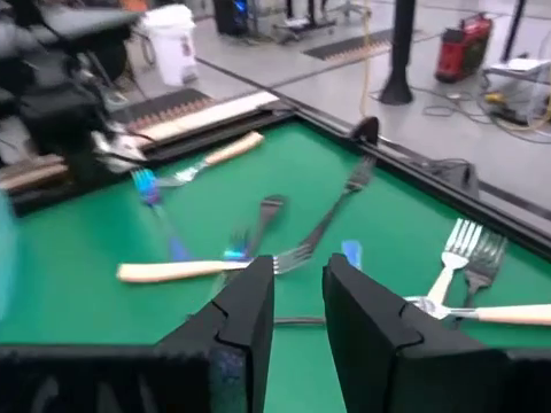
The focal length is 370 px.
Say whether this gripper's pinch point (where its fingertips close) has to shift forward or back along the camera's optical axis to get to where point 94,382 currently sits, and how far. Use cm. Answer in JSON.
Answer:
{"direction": "back", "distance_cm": 7.5}

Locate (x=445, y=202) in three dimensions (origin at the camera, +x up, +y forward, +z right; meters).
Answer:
(0.005, 0.471, 0.212)

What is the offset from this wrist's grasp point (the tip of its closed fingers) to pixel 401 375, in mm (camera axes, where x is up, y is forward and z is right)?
(-10, -46, 15)

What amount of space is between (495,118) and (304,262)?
2724 millimetres

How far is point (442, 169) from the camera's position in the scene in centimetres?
102.1

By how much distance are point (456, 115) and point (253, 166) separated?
2.554 metres

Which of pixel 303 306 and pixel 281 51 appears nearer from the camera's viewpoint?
pixel 303 306

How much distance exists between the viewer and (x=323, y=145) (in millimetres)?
629

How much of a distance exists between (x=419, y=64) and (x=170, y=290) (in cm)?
395.6

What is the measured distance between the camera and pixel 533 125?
2464mm

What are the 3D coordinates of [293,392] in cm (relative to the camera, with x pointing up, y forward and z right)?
(-14.7, 29.3, 1.4)

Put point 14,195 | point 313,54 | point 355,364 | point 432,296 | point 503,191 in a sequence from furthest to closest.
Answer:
point 313,54
point 503,191
point 14,195
point 432,296
point 355,364

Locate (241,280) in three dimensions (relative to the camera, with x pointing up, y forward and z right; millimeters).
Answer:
(-17, 86, -8)

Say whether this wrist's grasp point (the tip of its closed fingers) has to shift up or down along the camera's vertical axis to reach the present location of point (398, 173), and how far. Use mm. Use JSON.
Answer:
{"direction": "up", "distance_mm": 64}

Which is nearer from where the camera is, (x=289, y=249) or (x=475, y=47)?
(x=289, y=249)

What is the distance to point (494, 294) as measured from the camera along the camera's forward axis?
358mm

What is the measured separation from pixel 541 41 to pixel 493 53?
45.3 centimetres

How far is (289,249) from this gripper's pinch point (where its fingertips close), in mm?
322

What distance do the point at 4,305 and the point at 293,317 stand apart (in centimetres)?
30.6

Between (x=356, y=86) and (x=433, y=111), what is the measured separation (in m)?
0.793

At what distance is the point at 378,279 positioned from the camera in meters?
0.384

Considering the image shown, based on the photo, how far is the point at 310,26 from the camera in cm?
470.1

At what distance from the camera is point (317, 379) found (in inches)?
11.86

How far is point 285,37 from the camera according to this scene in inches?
184.43

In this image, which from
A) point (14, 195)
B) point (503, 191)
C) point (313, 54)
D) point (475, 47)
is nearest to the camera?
point (14, 195)

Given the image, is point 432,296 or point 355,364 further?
point 432,296

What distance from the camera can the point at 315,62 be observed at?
3889 mm
